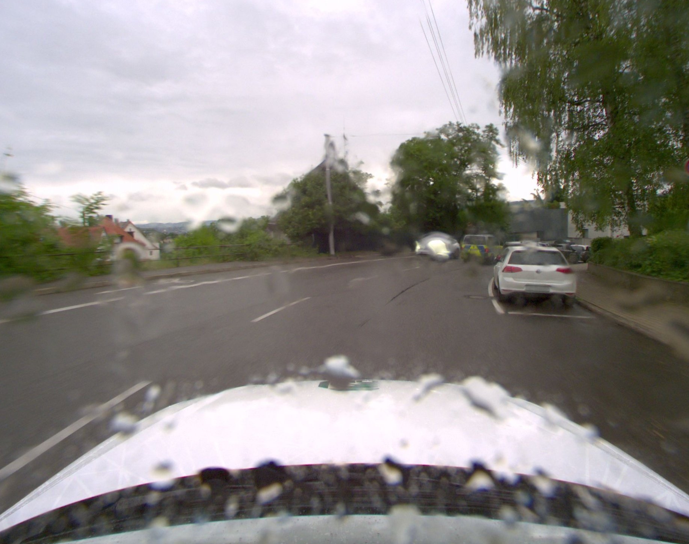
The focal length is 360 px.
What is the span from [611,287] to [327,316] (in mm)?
9063

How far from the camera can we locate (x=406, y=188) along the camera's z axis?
3949 cm

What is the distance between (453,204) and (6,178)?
4293 centimetres

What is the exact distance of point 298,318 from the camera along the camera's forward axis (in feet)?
23.4

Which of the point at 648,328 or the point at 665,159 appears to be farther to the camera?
the point at 665,159

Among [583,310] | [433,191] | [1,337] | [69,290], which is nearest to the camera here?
[1,337]

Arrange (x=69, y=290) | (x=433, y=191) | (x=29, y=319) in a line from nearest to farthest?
(x=29, y=319), (x=69, y=290), (x=433, y=191)

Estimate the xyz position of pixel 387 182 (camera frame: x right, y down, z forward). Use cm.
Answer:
(561, -1140, 4606)

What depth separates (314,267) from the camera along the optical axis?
1792cm

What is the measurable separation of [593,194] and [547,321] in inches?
308

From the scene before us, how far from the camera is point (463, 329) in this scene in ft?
21.0

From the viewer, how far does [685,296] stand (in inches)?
310

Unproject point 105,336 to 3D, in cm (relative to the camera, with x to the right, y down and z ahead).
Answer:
(-365, 96, 567)

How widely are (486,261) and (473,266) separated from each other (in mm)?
1896

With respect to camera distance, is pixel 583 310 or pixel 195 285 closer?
pixel 583 310

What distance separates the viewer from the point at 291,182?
2883 cm

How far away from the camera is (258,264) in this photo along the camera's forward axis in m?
17.9

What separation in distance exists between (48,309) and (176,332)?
3522 millimetres

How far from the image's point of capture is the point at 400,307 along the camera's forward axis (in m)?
8.55

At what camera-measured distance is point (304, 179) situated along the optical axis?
28.2 metres

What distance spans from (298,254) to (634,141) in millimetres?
17430

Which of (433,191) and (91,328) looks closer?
(91,328)

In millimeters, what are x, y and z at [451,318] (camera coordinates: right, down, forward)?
(2136, 893, 7376)
